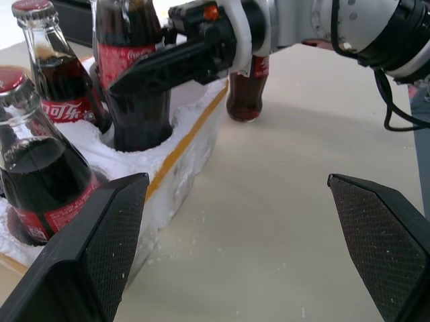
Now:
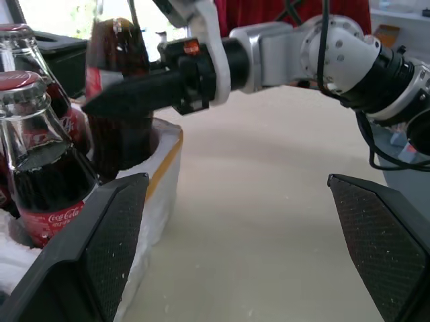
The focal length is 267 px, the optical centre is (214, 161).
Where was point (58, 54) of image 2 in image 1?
hidden
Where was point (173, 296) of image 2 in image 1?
[209, 213]
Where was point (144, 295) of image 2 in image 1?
[186, 209]
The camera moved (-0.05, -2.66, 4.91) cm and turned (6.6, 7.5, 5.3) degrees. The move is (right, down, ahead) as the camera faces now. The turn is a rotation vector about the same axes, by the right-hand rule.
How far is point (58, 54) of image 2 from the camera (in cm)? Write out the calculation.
Same point in image 1: hidden, so can't triangulate
Depth by eye ≈ 44.8 cm
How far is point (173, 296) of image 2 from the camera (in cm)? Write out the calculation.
Same point in image 1: (209, 213)
Lens distortion: small
Corrected for the turn = (209, 213) rotated by (-6.6, -7.5, -5.3) degrees = (180, 248)
Disparity in y = 248 - 296 = -48 px
Pixels from centre = 248 - 161 = 87 px
Depth = (focal length * move down - pixels from centre * move ahead) / disparity = (267 * (-2.66) - 87 * 4.91) / (-48) = (-710.22 - 427.17) / (-48) = -1137.39 / (-48) = 23.7 cm
